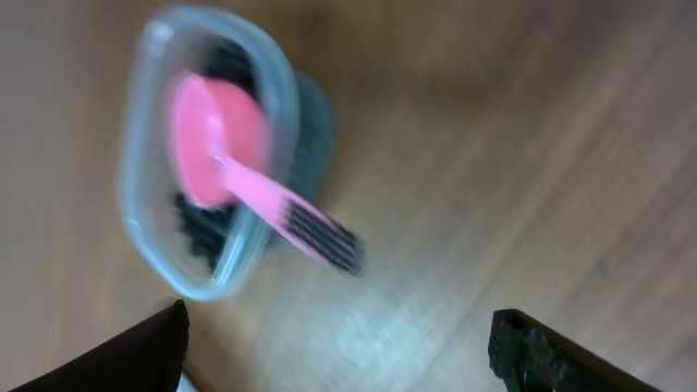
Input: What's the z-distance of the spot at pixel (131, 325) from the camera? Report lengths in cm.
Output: That's 41.9 centimetres.
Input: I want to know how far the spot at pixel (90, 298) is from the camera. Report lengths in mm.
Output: The spot at pixel (90, 298) sits about 475 millimetres away.
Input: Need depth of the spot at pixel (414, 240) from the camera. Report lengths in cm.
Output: Around 21.1 centimetres.
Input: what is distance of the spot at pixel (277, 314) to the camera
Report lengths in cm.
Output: The spot at pixel (277, 314) sits about 28.1 centimetres away.
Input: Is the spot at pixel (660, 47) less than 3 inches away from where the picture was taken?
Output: No
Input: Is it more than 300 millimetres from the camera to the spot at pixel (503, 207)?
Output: No
